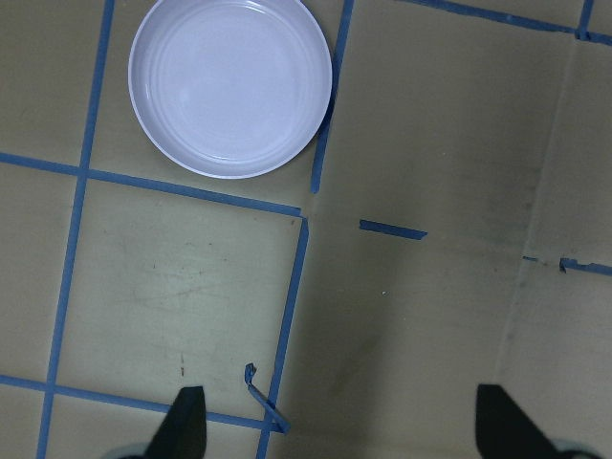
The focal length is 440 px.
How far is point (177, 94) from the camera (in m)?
0.453
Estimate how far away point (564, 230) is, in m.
0.482
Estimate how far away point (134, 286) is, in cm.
47.5
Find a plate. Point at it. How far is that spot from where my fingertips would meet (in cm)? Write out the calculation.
Where the fingertips would meet: at (342, 389), depth: about 16.0 cm
Plate: at (230, 76), depth: about 45.3 cm
Forward = object depth - fingertip depth = 45.3 - 16.0 = 29.3 cm
Right of the fingertips: about -9.3 cm
Down from the fingertips: about -21.5 cm
Total distance = sqrt(forward^2 + right^2 + down^2) = sqrt(29.3^2 + (-9.3)^2 + (-21.5)^2) = 37.5 cm
